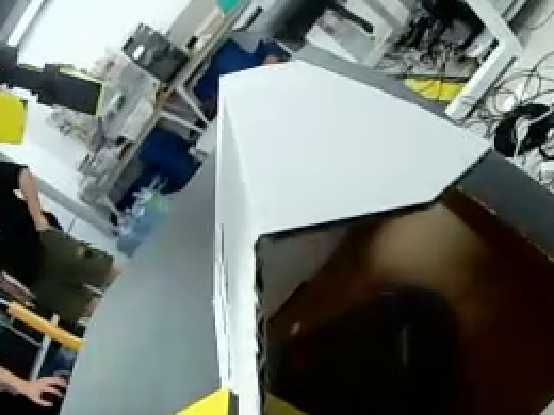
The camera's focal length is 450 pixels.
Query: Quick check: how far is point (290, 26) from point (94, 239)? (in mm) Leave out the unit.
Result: 3827
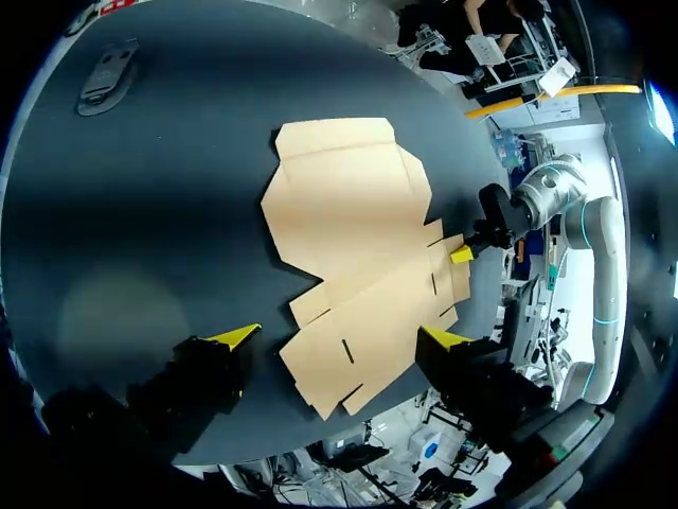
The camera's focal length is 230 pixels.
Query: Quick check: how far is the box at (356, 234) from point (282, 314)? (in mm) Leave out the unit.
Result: 128
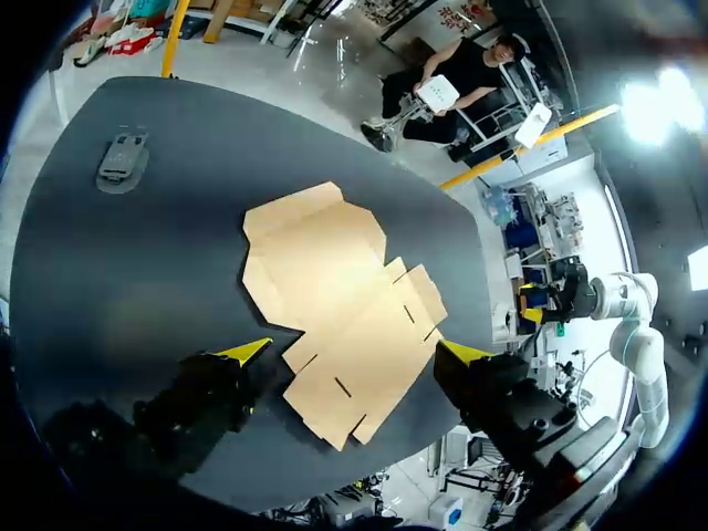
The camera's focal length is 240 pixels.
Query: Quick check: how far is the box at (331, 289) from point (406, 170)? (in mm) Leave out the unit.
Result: 397
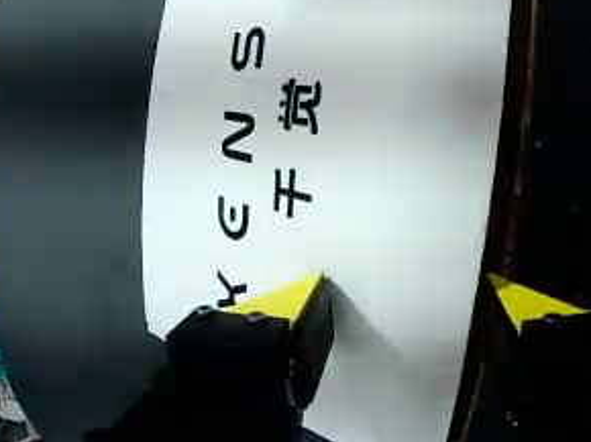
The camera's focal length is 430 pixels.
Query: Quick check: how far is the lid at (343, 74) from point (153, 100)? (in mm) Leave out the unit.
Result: 91
